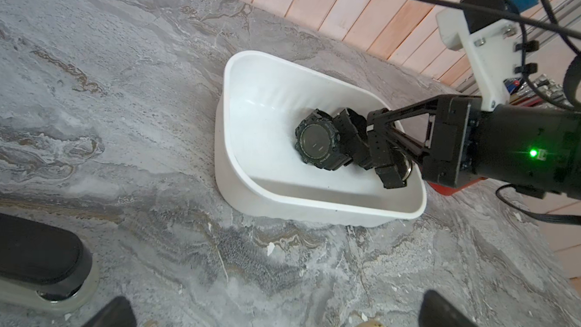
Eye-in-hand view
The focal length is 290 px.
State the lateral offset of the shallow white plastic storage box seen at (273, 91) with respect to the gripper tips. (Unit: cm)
Centering the tool tip on the shallow white plastic storage box seen at (273, 91) calls for a sideways translation of 0.3 cm left.
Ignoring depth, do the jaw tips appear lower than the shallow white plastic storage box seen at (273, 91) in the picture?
Yes.
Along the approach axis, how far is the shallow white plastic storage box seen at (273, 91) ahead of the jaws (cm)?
To be level with the shallow white plastic storage box seen at (273, 91), the gripper must still advance 27.2 cm.
